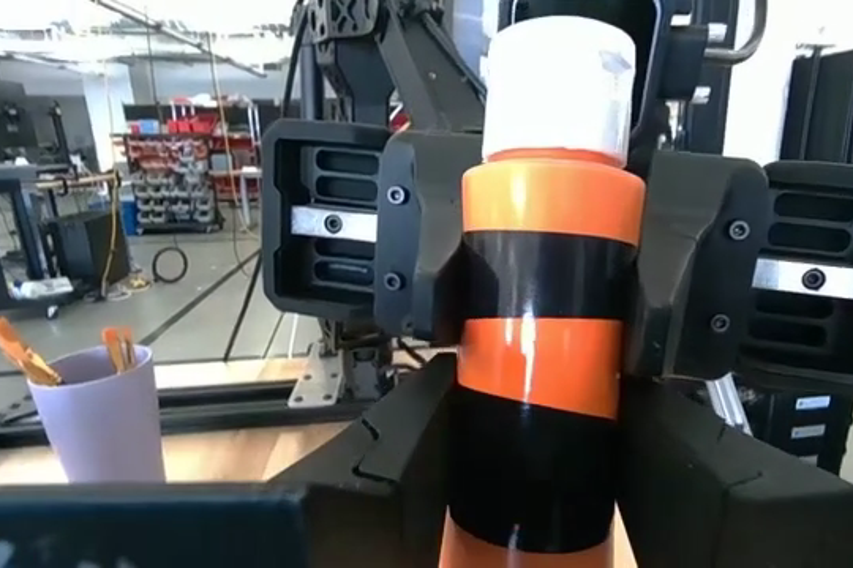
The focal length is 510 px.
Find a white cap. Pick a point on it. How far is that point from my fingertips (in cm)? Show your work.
Where the fingertips would meet: at (527, 378), depth ≈ 11.0 cm
White cap: at (561, 60), depth ≈ 8.7 cm
Ahead = object depth − fingertip depth = 8.7 − 11.0 = -2.3 cm
Right of the fingertips ≈ 0.4 cm
Down from the fingertips ≈ -5.8 cm
Distance = √(ahead² + right² + down²) = √((-2.3)² + 0.4² + (-5.8)²) = 6.3 cm
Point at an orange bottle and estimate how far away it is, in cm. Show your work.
Position in the image: (550, 196)
Edges: (469, 290), (625, 299)
Size in the image = √((625 − 469)² + (299 − 290)²) = 156 px
Physical size ≈ 2.7 cm
Distance from the camera = focal length × physical size ÷ size in the image = 510 × 2.7 ÷ 156 = 8.8 cm
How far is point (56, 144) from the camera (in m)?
3.449
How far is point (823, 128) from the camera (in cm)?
353.8
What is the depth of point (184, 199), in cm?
486.0
